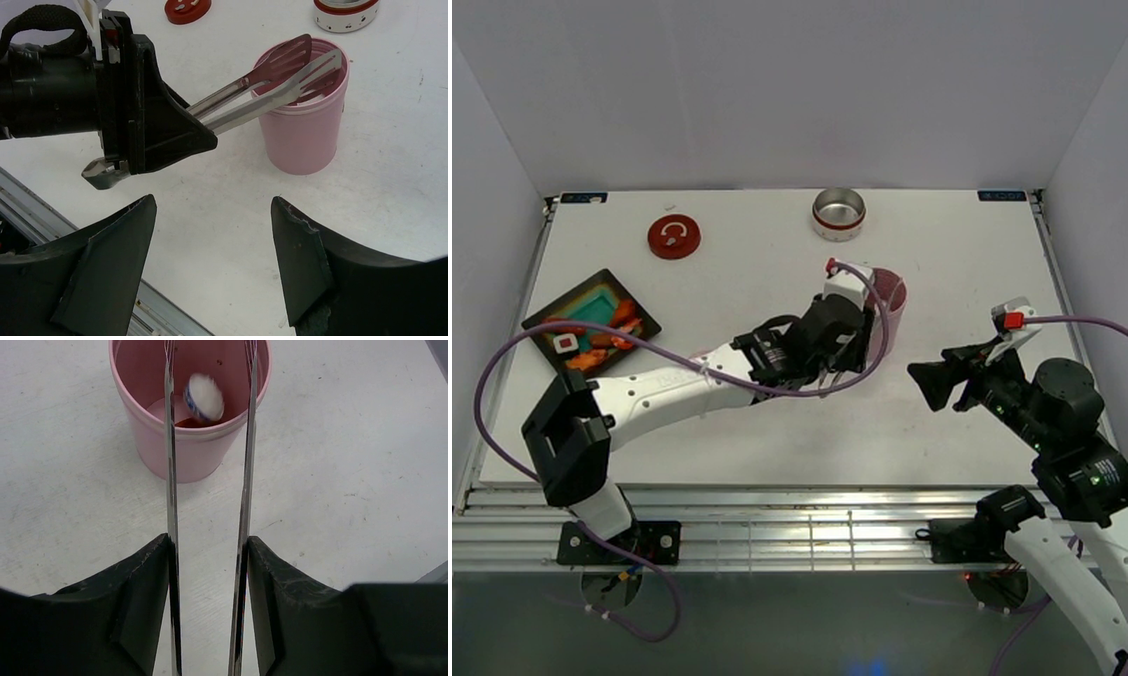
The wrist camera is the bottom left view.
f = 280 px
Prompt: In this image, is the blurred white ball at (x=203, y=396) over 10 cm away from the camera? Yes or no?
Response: yes

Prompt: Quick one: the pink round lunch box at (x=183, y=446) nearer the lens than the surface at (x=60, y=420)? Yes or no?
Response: yes

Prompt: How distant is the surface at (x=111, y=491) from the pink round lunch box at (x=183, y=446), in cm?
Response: approx. 14.4 cm

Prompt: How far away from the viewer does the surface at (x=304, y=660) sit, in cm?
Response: approx. 5.8 cm

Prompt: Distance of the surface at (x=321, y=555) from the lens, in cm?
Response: approx. 34.0 cm

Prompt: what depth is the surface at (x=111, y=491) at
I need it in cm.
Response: approx. 30.4 cm

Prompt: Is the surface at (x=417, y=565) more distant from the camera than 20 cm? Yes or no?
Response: yes

